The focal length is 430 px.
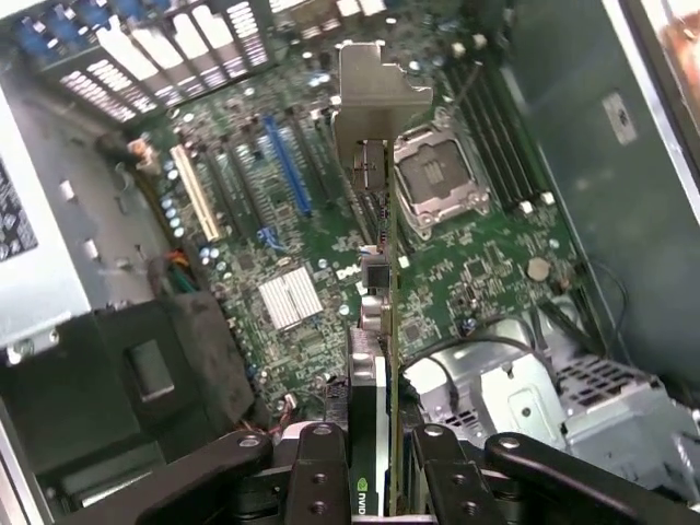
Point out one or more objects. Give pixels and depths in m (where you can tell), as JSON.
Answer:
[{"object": "gpu", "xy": [375, 328]}, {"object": "motherboard", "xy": [481, 263], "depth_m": 0.379}]

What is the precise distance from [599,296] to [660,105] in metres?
0.189

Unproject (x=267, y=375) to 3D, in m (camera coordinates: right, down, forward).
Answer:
(-0.071, 0.094, 0.374)

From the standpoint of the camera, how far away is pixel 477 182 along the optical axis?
1.233 ft

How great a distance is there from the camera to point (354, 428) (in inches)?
5.06

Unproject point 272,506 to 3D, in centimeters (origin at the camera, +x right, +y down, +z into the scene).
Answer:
(-1.7, 5.3, 9.4)

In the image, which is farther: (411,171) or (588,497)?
(411,171)

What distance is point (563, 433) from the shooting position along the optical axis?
29.9 cm

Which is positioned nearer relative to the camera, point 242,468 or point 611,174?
point 242,468

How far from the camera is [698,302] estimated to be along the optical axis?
0.261 m

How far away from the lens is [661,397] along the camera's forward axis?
0.299 metres

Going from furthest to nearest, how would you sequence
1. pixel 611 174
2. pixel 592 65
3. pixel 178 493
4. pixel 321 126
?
pixel 321 126 > pixel 611 174 > pixel 592 65 > pixel 178 493

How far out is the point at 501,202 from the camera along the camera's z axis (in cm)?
37.8

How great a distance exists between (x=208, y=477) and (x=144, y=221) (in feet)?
1.013

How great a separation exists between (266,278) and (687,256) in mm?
301

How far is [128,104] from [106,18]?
0.295 feet

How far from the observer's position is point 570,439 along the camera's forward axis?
0.298m

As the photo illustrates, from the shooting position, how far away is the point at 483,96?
14.90 inches
